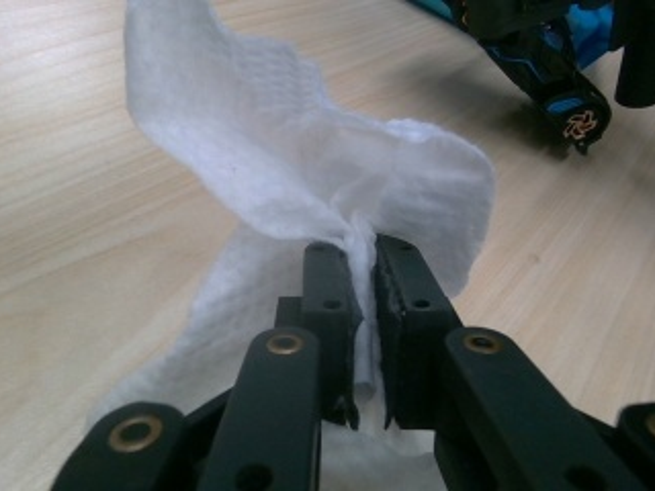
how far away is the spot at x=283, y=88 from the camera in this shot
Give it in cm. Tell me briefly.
Roughly 12.8 cm from the viewpoint.
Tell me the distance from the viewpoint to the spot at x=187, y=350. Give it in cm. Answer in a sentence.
I'd say 11.9 cm.
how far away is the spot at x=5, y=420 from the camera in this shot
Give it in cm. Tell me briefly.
Maybe 11.4 cm.
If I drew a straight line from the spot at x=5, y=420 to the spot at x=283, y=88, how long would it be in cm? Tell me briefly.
~11.7 cm
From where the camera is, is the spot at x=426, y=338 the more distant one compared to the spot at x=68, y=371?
no
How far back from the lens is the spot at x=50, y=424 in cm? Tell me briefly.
About 11.7 cm.
